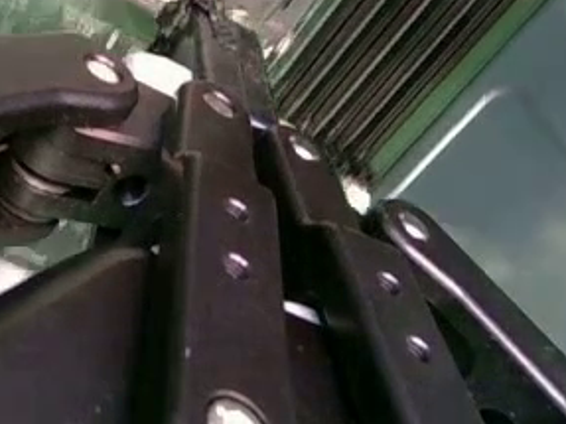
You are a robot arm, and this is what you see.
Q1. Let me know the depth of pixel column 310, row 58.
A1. 21.2 centimeters.

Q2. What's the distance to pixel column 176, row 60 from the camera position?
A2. 15.5 centimeters.

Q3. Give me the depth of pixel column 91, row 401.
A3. 7.1 centimeters.

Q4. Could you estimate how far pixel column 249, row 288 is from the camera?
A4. 8.6 centimeters.

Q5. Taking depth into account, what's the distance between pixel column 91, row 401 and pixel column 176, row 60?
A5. 9.7 centimeters.

